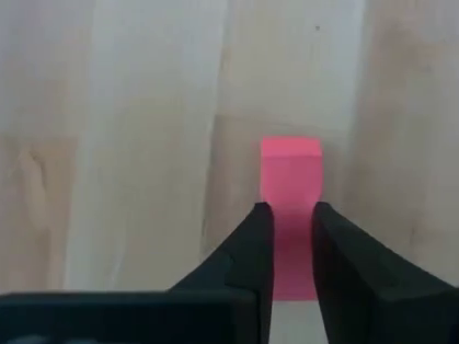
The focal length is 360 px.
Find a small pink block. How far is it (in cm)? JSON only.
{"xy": [289, 170], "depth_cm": 10.7}
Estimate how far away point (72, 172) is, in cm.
11.6
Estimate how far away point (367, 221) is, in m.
0.13
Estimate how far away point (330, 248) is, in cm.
7.8
